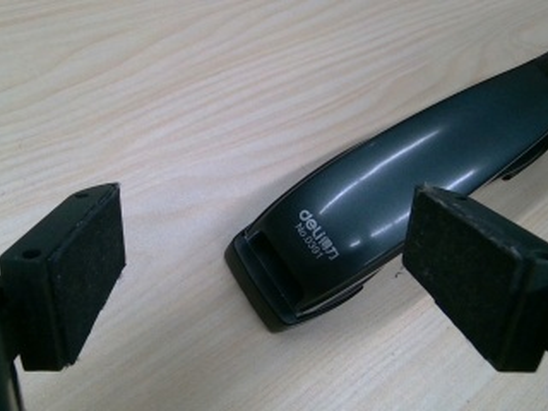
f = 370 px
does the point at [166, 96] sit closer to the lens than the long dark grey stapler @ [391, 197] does No.
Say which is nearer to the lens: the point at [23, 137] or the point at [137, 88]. The point at [23, 137].
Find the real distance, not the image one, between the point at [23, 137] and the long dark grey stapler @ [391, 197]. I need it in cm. About 17.6 centimetres.
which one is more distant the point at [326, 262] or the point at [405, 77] The point at [405, 77].
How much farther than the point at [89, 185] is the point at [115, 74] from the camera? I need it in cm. About 3.4 centimetres.
